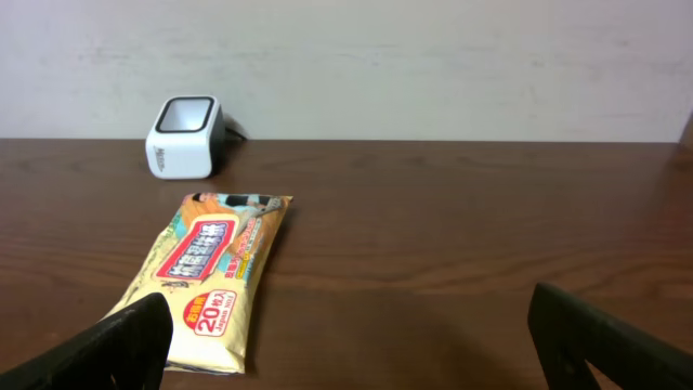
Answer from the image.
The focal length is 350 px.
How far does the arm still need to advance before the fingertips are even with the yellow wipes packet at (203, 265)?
Roughly 16.6 cm.
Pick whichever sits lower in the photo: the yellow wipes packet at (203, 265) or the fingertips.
The fingertips.
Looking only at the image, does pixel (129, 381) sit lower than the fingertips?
Yes.
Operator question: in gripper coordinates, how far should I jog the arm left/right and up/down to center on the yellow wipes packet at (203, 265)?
Left by 11.7 cm, down by 10.3 cm.
